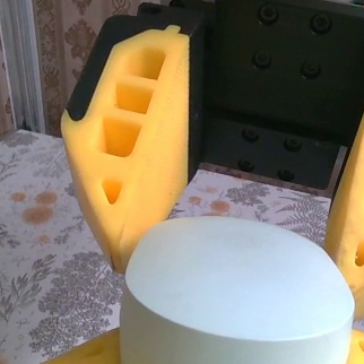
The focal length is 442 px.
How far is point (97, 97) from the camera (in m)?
0.113
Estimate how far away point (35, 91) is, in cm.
81.1
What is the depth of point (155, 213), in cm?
11.8
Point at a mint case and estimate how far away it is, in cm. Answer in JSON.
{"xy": [236, 339], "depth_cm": 5.7}
